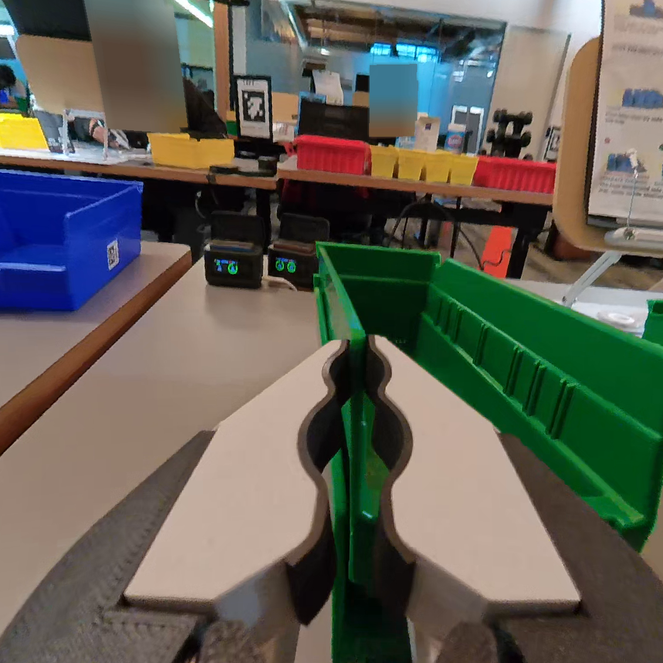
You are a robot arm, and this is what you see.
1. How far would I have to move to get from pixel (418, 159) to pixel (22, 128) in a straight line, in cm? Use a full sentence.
The distance of pixel (418, 159) from pixel (22, 128) is about 148.7cm.
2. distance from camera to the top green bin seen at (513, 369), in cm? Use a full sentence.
From the viewpoint of this photo, the top green bin seen at (513, 369) is 21.3cm away.
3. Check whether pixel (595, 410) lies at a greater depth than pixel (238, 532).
Yes
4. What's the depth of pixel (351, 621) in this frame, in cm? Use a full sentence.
Pixel (351, 621) lies at roughly 15.4cm from the camera.
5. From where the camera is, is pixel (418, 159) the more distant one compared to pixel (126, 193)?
Yes
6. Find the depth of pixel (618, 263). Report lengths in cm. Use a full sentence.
The camera depth at pixel (618, 263) is 459.4cm.
